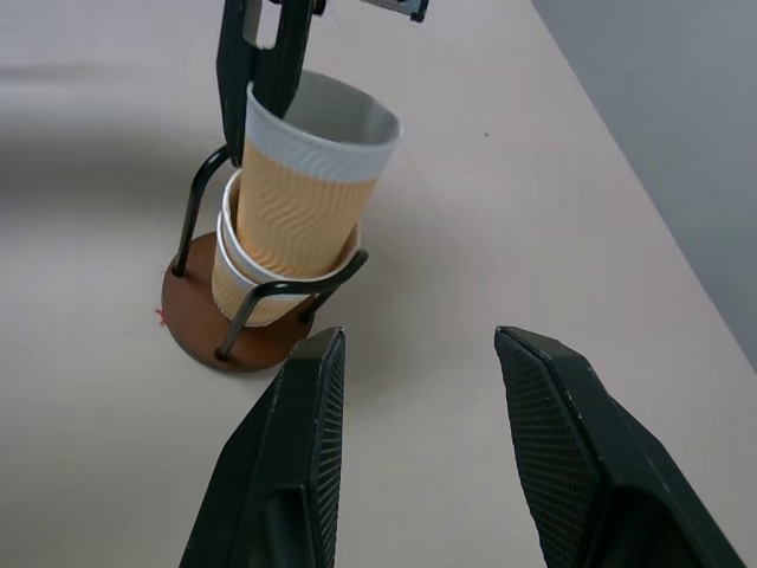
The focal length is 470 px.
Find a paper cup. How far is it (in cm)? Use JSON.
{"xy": [314, 162], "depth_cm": 19.0}
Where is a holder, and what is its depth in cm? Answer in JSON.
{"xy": [221, 343], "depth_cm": 30.7}
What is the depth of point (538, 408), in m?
0.08
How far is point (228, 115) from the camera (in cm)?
20.0
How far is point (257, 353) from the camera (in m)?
0.32
